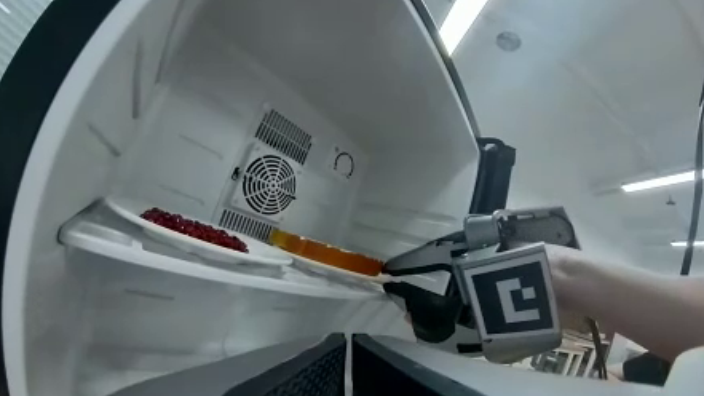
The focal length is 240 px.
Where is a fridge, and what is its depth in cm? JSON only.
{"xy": [245, 67], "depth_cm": 26.3}
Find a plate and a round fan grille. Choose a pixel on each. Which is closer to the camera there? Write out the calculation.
Plate: pixel (128, 214), depth ≈ 10.2 cm
Round fan grille: pixel (270, 181), depth ≈ 31.0 cm
Depths: 10.2 < 31.0
Closer to the camera: plate
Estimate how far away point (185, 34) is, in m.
0.170
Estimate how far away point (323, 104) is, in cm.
33.0
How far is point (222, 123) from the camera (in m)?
0.263
